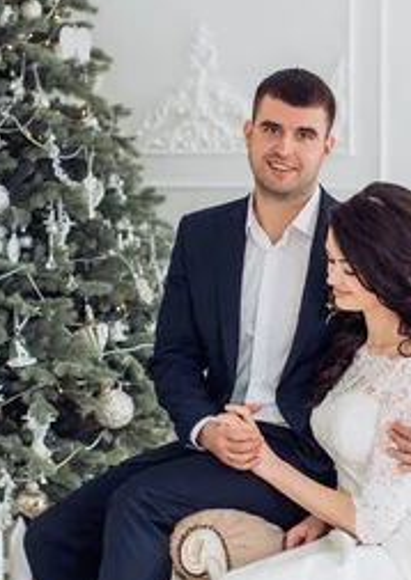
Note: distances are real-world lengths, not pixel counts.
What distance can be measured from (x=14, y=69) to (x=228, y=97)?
1117 millimetres

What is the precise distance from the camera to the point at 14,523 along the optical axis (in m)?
5.24

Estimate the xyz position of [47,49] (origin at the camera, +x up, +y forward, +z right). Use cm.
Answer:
(72, 526, -47)

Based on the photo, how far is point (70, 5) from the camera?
17.6 ft

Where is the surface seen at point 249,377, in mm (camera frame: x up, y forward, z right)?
(-200, 4021, 100)

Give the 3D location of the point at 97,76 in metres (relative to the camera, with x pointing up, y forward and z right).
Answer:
(0.70, 5.75, -0.35)

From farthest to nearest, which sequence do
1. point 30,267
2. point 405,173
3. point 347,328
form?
point 405,173 → point 30,267 → point 347,328

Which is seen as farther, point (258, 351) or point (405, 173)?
point (405, 173)

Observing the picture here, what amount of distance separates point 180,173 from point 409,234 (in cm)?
279

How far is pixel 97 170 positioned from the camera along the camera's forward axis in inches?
210

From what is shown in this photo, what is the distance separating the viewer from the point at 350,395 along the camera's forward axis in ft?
11.7

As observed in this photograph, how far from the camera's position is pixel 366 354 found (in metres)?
3.64

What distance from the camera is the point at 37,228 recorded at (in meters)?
5.28

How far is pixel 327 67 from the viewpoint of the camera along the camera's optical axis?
19.7ft

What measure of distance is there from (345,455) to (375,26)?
8.84 feet

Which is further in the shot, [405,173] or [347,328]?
[405,173]

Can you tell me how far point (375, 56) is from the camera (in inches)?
234

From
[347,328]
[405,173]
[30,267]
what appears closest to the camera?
[347,328]

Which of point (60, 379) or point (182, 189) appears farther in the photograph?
point (182, 189)

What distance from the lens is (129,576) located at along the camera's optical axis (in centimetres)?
370

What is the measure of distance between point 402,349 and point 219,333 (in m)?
0.61

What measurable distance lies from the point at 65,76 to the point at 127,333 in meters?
0.80

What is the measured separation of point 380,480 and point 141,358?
1.98m
